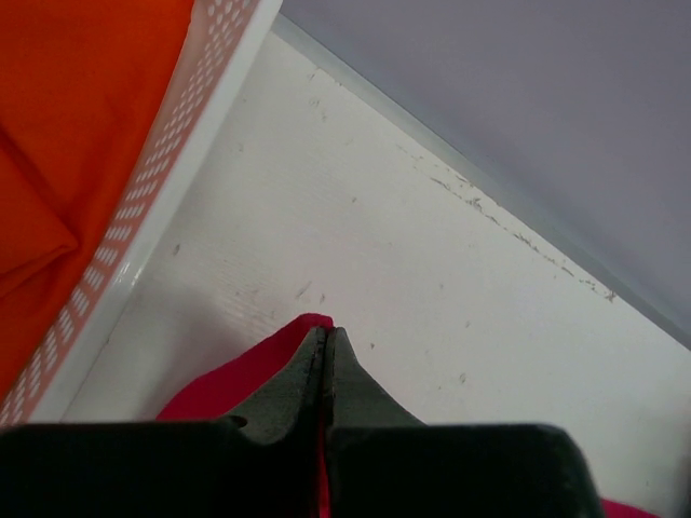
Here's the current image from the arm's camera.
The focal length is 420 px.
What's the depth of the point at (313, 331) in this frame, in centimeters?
13.6 cm
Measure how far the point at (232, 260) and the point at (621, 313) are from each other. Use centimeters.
45.1 cm
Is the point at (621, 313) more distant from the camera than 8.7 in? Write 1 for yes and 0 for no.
1
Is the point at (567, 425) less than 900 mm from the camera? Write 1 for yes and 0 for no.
1
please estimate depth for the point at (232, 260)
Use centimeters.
26.4 cm
